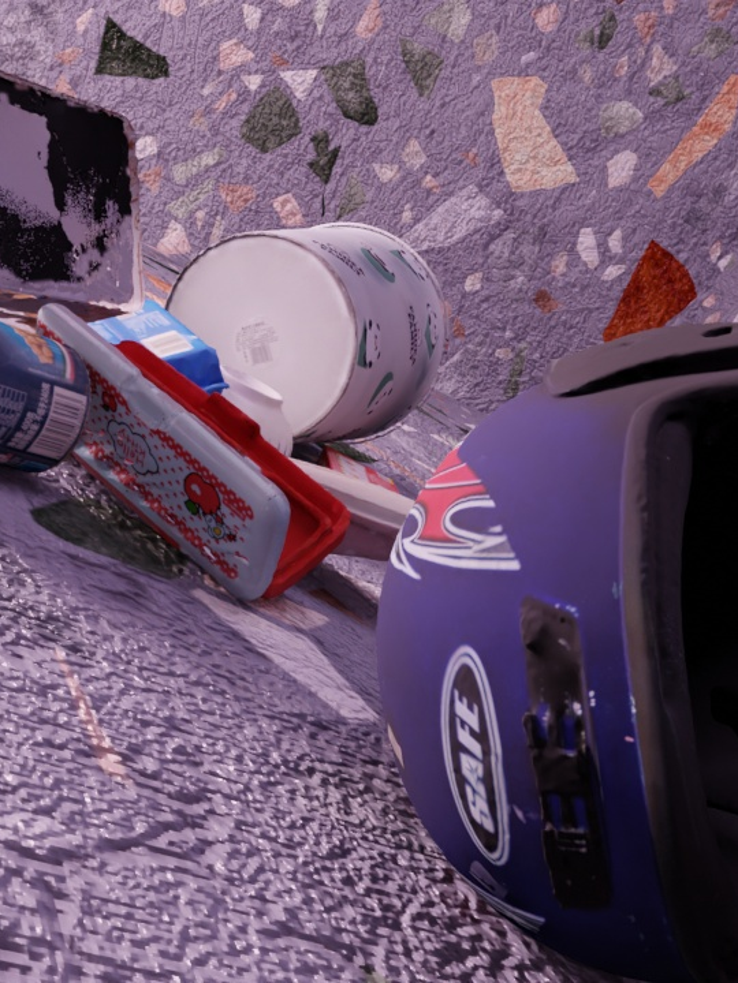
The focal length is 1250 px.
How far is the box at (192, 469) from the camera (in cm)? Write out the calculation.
Endpoints: (37, 313), (327, 555)
Real span ≈ 21.3 cm
Span in the image = √((327 − 37)² + (555 − 313)²) = 378 px
Depth = focal length × real span / span in the image = 1250 × 21.3 / 378 = 70.4 cm
